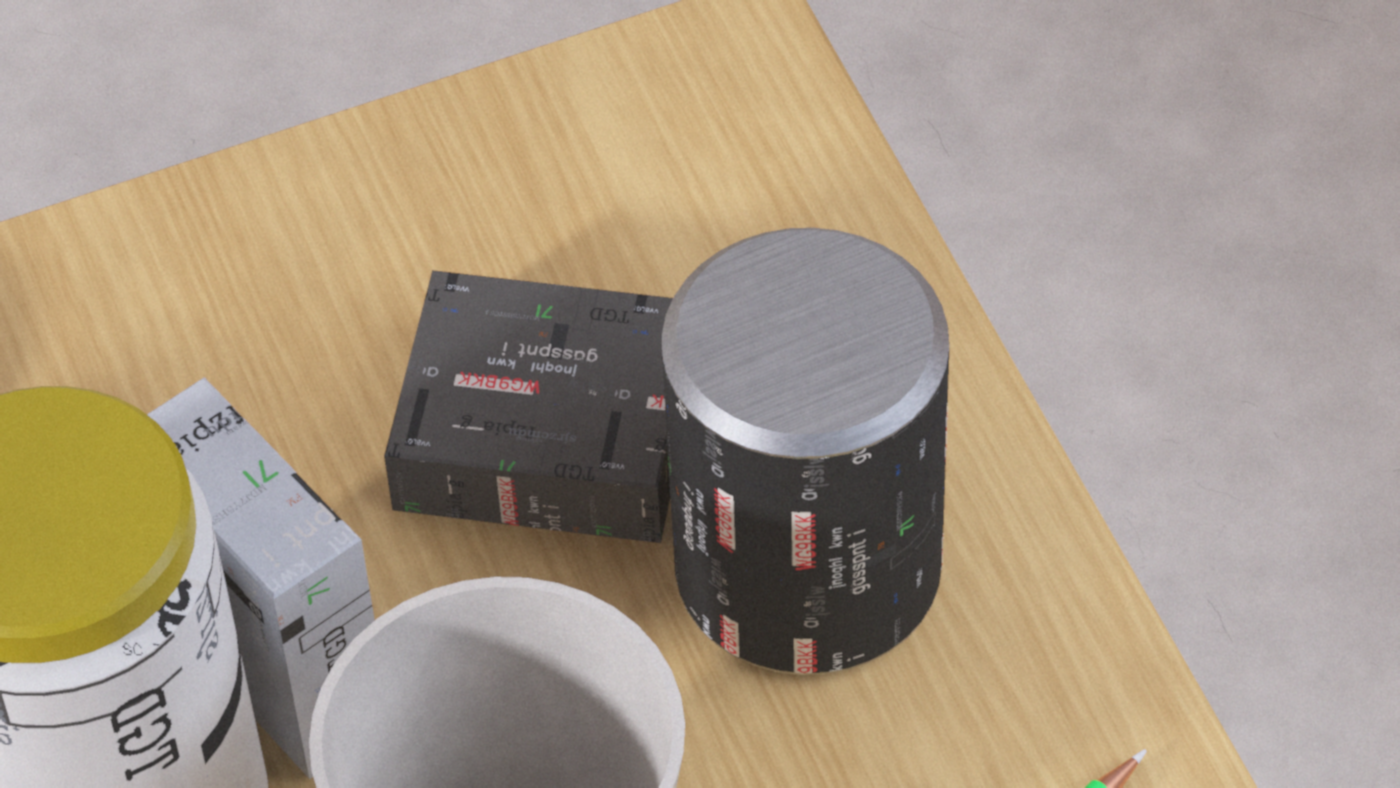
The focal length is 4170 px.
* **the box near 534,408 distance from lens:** 1.158 metres
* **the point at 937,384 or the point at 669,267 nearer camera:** the point at 937,384
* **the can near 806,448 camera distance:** 1.050 metres
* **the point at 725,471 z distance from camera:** 1.066 metres
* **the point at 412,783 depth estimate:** 1.071 metres
